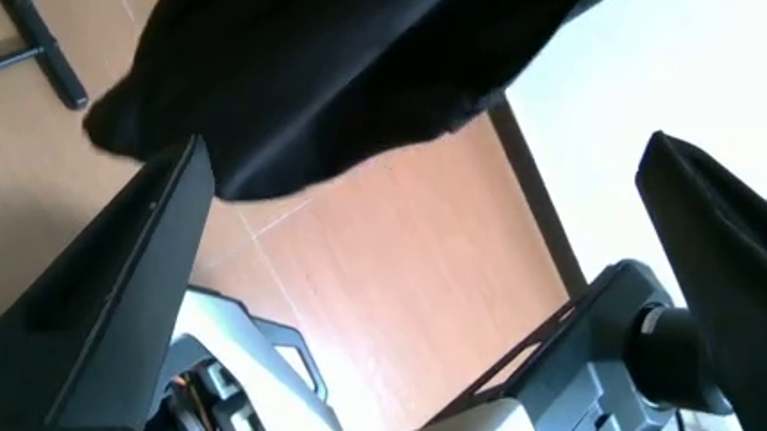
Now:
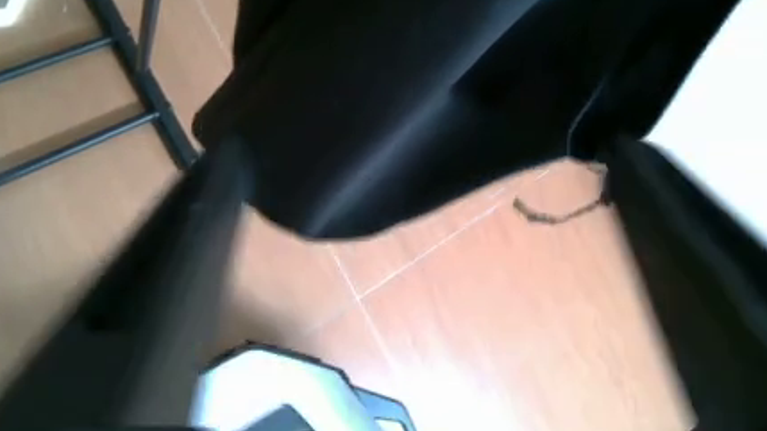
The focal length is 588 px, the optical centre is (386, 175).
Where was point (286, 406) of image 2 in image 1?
[187, 336]
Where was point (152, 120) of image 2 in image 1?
[36, 56]
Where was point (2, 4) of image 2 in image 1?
out of view
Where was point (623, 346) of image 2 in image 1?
[495, 277]
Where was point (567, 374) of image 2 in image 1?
[447, 303]
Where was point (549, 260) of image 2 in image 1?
[433, 200]
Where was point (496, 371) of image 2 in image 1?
[383, 302]
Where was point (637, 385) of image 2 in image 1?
[506, 311]
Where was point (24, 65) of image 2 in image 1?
out of view
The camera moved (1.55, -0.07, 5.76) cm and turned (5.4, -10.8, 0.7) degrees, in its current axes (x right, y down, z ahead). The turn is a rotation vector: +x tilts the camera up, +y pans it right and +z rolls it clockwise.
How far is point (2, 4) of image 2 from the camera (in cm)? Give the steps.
Match in image 1: out of view, so can't triangulate
Estimated depth ~ 100.7 cm
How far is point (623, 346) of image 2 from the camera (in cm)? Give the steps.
Match in image 1: (495, 277)
Lens distortion: small
With the camera's turn undone = (495, 277) rotated by (-5.4, 10.8, -0.7) degrees = (621, 341)
Shift in y = 341 - 346 = -5 px, too small to triangulate
Estimated depth ~ 146.3 cm
